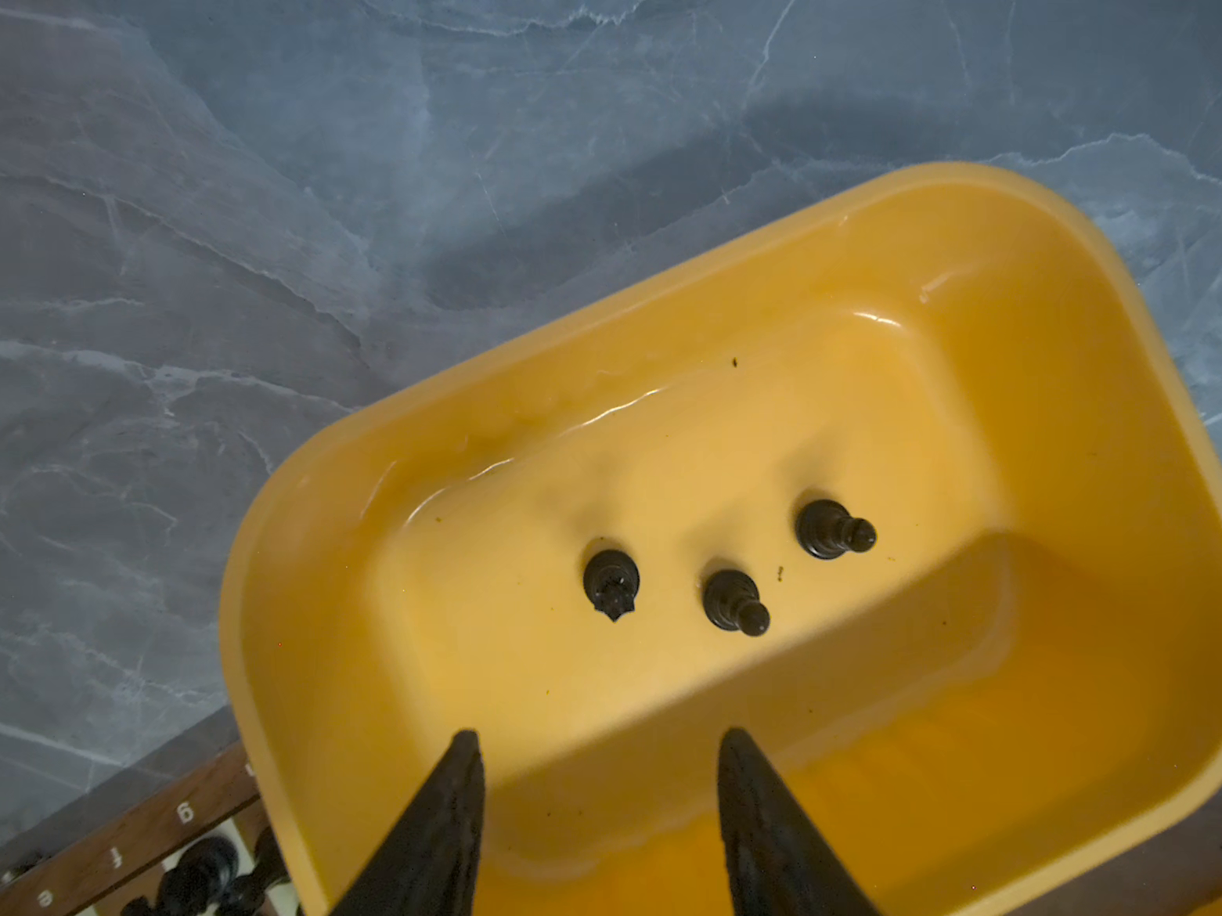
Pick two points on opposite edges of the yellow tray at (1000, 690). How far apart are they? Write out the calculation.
Actual size ≈ 24.4 cm
Opposite edges: (280, 842), (1202, 428)
Size in the image = √((1202 − 280)² + (842 − 428)²) = 1011 px
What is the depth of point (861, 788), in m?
0.168
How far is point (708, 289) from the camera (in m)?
0.139
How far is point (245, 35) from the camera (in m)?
0.204
